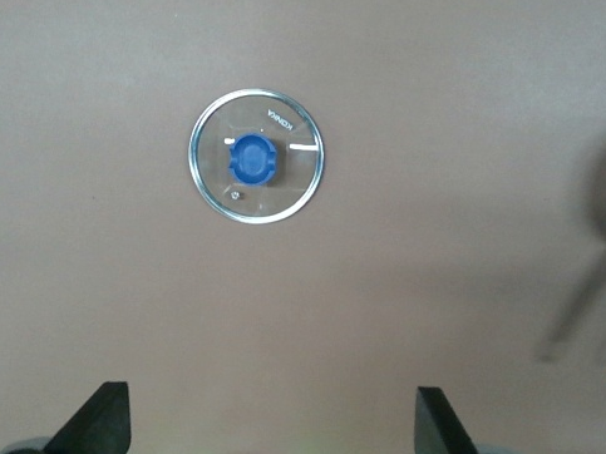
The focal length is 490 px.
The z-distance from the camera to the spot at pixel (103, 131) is 62.7 cm.
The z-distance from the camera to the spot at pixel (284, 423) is 70.7 cm.
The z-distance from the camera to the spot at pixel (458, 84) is 60.8 cm.
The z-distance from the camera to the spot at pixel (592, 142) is 61.8 cm.
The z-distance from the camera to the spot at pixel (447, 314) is 66.8 cm.
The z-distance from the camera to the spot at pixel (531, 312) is 66.5 cm.
